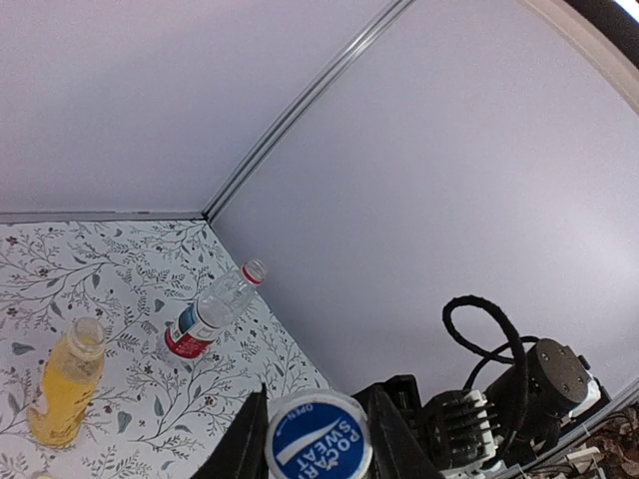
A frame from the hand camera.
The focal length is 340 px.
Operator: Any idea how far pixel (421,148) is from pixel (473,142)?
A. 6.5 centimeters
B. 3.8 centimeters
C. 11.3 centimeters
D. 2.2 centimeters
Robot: C.
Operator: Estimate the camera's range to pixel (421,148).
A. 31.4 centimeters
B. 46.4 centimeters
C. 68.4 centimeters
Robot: C.
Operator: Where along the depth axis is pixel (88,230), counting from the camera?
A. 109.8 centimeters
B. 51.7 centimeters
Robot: B.
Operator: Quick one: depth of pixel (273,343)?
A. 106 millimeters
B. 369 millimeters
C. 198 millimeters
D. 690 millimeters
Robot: D.
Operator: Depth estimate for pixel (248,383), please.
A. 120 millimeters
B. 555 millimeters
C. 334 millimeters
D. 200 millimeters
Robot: B.
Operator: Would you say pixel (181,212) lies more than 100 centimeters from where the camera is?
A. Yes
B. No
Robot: B.
